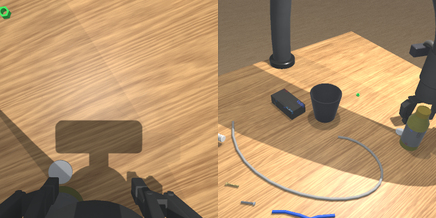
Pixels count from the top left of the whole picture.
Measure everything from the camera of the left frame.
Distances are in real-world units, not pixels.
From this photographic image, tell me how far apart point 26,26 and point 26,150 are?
131mm

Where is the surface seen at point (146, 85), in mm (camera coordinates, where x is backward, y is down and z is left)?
(-192, -26, -40)

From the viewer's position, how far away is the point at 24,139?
18.2cm

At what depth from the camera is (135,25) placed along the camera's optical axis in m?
0.192

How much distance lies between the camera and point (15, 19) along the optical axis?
0.183 meters

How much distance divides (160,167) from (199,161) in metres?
0.044

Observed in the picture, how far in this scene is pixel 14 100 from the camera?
0.596ft

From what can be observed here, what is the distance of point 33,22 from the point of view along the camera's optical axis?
0.184 metres

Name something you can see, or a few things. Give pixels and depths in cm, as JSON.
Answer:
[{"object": "coin", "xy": [61, 170], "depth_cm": 18.2}, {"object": "nut", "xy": [2, 10], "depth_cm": 18.0}]

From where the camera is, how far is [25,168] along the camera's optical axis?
0.181 meters

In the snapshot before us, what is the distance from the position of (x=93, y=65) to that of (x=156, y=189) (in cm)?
15.2

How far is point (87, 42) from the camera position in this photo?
0.618 ft

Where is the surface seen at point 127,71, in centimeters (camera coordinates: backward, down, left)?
(-19.1, -4.1, -2.0)

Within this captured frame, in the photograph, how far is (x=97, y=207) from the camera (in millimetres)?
64

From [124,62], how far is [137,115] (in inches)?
2.30
